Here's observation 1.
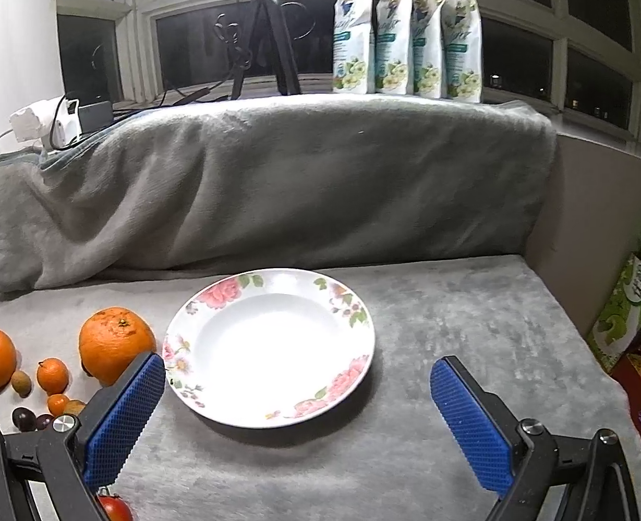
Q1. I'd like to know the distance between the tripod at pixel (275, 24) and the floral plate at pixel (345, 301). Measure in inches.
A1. 13.5 inches

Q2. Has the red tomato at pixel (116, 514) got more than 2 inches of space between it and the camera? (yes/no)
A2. Yes

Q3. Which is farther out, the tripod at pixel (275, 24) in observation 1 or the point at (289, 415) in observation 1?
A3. The tripod at pixel (275, 24) in observation 1

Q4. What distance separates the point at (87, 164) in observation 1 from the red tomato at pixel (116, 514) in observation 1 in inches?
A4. 13.6 inches

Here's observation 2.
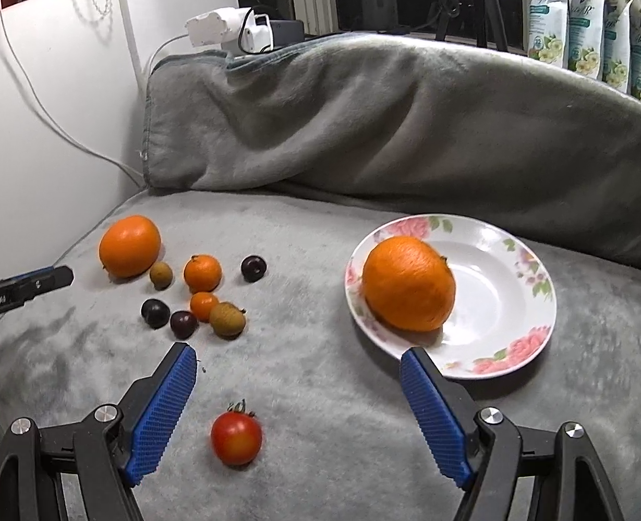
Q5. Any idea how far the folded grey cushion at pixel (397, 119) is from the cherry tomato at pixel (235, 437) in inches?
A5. 12.2 inches

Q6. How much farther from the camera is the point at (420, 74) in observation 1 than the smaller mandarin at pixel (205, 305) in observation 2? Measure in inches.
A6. 7.1 inches

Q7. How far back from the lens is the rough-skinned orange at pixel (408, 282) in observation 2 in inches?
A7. 7.7 inches

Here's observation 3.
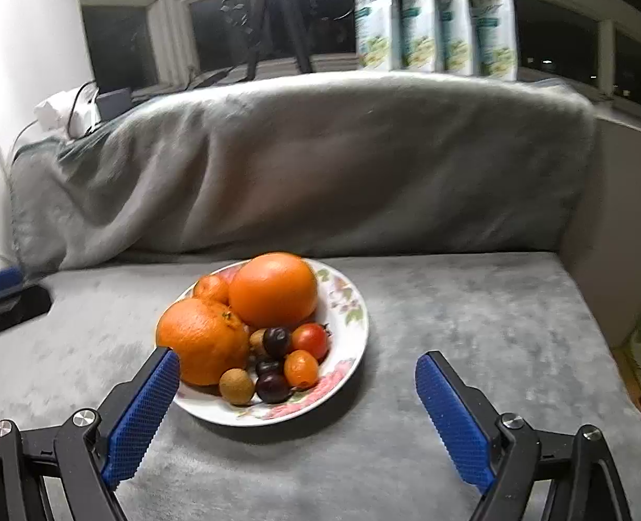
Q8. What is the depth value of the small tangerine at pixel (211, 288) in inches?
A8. 10.5 inches

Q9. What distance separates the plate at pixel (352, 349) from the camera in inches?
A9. 9.0 inches

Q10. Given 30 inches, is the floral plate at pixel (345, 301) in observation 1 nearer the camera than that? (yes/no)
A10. Yes

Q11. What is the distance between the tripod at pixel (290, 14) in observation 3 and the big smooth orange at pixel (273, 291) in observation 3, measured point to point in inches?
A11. 12.6 inches

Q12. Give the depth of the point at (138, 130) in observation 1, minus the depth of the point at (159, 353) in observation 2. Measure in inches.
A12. 2.1 inches

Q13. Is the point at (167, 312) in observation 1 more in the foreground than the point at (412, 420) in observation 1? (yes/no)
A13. No

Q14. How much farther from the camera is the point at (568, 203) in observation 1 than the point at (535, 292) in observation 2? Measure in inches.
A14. 5.6 inches

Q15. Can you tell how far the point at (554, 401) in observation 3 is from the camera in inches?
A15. 7.3 inches

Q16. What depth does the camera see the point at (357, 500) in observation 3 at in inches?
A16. 6.2 inches

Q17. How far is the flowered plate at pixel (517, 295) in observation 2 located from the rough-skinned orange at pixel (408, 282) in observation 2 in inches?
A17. 4.8 inches

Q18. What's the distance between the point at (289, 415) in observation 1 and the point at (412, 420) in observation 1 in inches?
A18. 3.7 inches

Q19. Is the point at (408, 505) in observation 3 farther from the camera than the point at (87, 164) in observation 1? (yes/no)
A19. No

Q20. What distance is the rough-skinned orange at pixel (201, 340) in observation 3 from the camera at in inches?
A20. 7.9 inches

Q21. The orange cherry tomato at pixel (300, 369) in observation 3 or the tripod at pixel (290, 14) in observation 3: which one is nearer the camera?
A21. The orange cherry tomato

